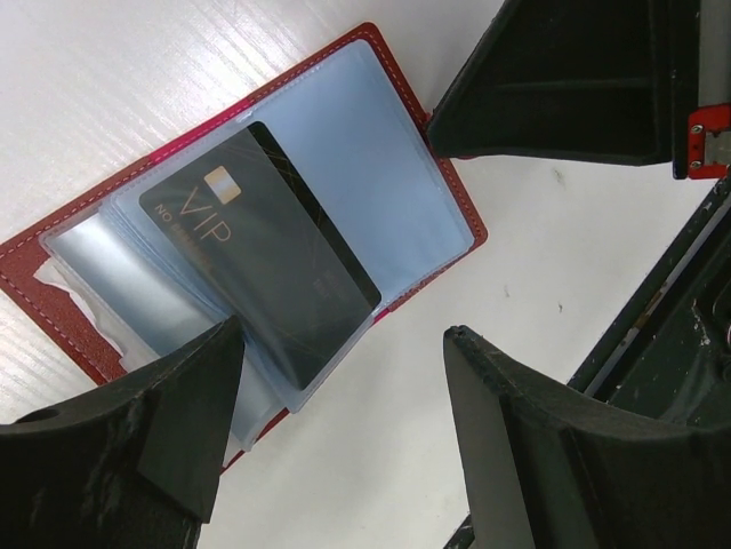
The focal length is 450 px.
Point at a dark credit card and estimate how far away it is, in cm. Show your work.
Position in the image: (240, 212)
Edge pixels: (197, 159), (348, 338)
Size in the image = √((348 − 197)² + (338 − 159)²) = 234 px
Physical size ≈ 8.1 cm
Depth = focal length × physical size / size in the image = 450 × 8.1 / 234 = 15.6 cm
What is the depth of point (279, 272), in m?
0.155
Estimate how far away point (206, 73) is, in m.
0.155
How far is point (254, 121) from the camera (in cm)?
15.6
